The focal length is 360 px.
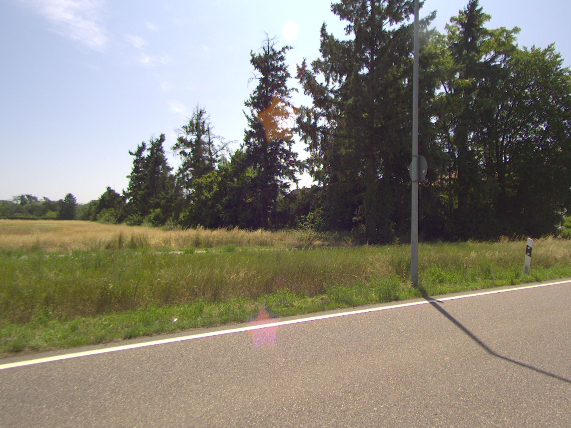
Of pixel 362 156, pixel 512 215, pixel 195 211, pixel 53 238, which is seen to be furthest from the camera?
pixel 195 211

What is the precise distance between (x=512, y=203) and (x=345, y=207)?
15.5 m

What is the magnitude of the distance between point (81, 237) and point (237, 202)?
65.6 feet

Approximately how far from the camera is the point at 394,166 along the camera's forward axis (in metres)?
26.5

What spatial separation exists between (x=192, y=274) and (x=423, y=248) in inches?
326

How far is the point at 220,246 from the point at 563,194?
2695cm

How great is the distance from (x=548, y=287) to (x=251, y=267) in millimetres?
6806

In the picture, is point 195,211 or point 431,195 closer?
point 431,195

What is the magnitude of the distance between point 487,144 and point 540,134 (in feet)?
14.9

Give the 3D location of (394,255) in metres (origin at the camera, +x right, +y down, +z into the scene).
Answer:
(3.00, 1.11, 9.97)

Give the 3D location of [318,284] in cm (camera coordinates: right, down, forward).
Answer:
(72, 147, 783)

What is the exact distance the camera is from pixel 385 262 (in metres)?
9.80

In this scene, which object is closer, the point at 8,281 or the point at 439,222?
the point at 8,281

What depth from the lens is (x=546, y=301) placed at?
6.86m

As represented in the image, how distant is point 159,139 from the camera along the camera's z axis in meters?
76.2

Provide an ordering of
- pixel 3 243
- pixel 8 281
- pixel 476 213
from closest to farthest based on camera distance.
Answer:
pixel 8 281 < pixel 3 243 < pixel 476 213

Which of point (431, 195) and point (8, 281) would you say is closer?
point (8, 281)

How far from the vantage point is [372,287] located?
23.1 feet

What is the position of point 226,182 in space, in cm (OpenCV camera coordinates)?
(-648, -332, 3953)

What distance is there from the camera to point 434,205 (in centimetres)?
3125

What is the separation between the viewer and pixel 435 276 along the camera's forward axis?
340 inches

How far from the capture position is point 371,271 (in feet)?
29.9

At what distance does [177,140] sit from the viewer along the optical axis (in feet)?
180
